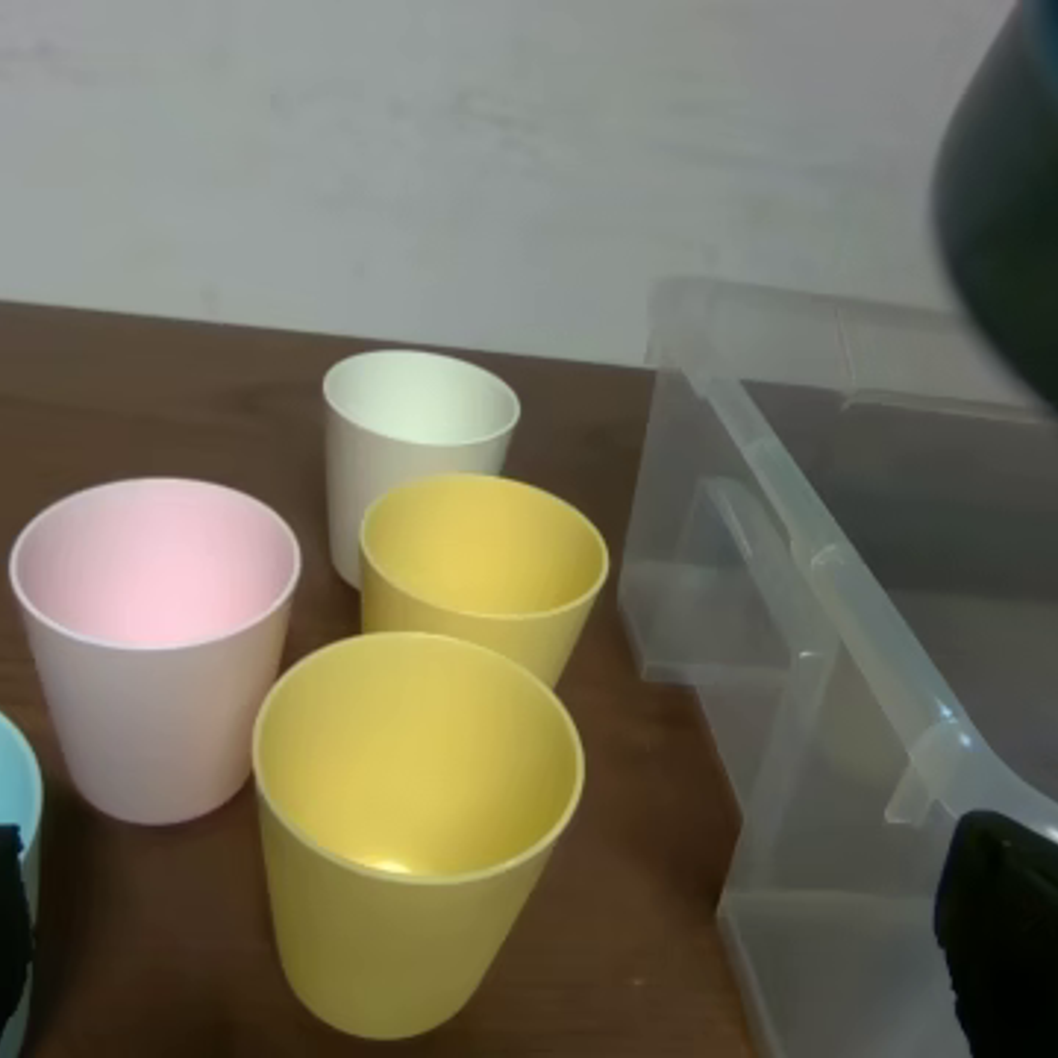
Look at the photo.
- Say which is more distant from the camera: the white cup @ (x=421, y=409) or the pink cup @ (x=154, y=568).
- The white cup.
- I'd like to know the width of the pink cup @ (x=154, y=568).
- 6.2 cm.
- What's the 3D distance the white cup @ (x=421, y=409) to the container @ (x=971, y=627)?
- 26.9 cm.
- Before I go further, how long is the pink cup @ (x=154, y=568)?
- 10.0 cm.
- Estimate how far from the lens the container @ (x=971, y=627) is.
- 43.4 cm.
